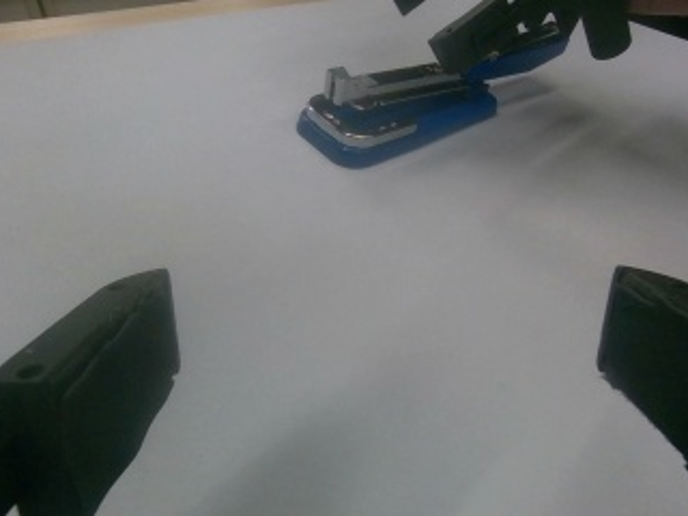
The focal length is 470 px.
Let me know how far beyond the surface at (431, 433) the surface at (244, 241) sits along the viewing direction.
0.052 meters
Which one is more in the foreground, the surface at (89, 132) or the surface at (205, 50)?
The surface at (89, 132)
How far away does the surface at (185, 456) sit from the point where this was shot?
0.139 meters
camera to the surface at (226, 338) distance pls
0.170 meters
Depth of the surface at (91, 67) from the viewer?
0.300 meters
